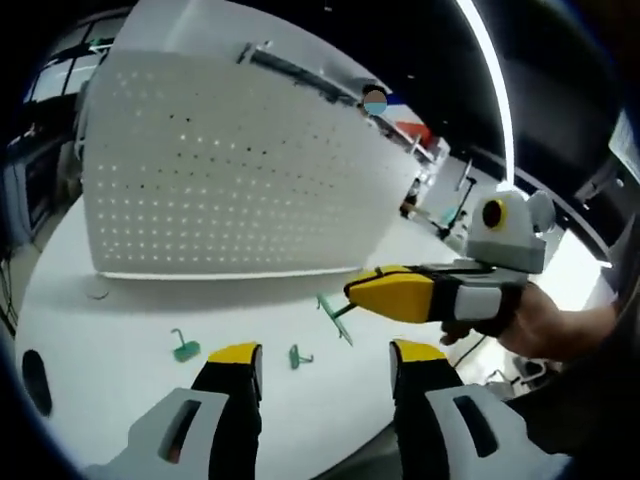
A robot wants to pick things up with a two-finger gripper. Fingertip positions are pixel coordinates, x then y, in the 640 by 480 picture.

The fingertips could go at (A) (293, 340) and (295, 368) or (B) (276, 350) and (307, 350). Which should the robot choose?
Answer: B

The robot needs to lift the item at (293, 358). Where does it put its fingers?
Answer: [[277, 356], [308, 356]]

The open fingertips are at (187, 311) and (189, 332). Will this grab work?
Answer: No

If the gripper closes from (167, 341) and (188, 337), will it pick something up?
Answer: Yes

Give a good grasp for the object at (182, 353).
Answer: [[161, 343], [196, 341]]

